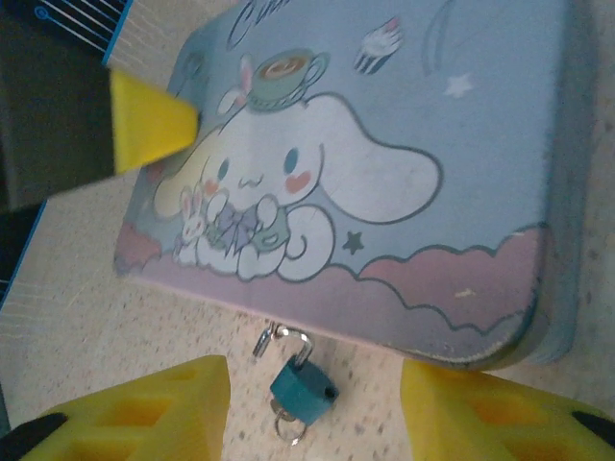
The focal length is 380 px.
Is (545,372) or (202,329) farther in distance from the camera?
(202,329)

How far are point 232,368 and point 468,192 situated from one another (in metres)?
0.18

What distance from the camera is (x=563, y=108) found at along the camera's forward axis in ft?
0.23

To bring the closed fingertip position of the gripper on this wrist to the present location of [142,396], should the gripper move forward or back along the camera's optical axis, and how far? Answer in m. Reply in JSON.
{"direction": "back", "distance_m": 0.021}

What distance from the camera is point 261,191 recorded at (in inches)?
4.59

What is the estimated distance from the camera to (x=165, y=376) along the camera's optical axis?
0.262 feet

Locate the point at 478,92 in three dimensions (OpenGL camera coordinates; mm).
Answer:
(35, 30, -78)

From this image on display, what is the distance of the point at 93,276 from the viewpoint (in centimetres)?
37.7

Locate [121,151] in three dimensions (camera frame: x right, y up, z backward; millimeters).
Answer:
(-65, 29, -129)

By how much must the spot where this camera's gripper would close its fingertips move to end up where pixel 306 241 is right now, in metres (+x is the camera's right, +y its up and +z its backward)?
(-0.002, 0.033, -0.006)

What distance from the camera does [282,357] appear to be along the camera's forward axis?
18.9cm

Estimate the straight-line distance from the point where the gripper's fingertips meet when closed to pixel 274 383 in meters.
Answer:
0.08

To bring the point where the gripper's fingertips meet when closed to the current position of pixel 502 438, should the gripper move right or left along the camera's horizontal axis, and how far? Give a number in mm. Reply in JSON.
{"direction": "right", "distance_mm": 29}

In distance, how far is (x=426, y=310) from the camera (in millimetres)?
73

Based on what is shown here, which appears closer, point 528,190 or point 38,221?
point 528,190

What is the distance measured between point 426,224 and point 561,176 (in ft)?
0.09

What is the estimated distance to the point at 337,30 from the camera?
113mm

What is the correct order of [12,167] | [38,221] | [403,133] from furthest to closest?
1. [38,221]
2. [12,167]
3. [403,133]

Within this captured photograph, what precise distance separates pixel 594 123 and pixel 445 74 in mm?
82

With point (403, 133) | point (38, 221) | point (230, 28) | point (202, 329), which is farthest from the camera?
point (38, 221)

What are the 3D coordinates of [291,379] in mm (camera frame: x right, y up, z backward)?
(-7, -60, -154)

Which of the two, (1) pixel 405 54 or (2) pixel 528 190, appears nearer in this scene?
(2) pixel 528 190

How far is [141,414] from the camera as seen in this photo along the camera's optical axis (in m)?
0.07

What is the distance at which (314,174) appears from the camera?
0.10 m

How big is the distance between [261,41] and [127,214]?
0.10 meters

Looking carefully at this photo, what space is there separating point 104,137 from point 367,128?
0.292 ft

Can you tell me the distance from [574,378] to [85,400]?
131mm
